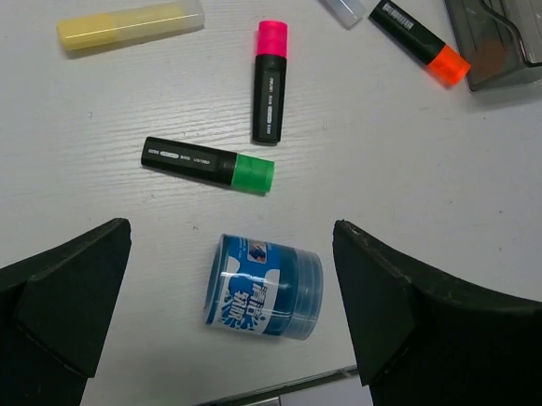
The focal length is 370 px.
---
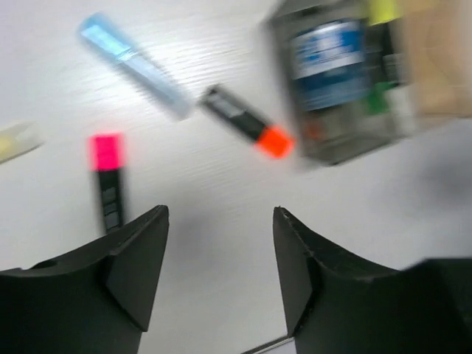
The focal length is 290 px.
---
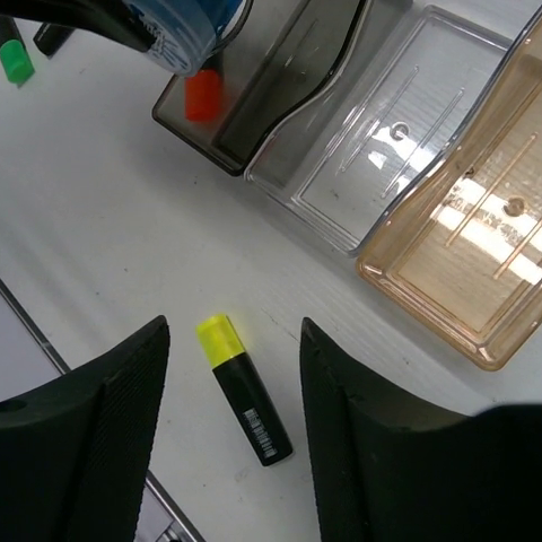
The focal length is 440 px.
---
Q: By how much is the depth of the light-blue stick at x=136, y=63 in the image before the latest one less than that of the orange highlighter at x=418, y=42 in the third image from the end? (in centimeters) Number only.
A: 6.8
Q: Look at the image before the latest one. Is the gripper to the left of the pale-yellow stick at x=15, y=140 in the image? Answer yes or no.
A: No.
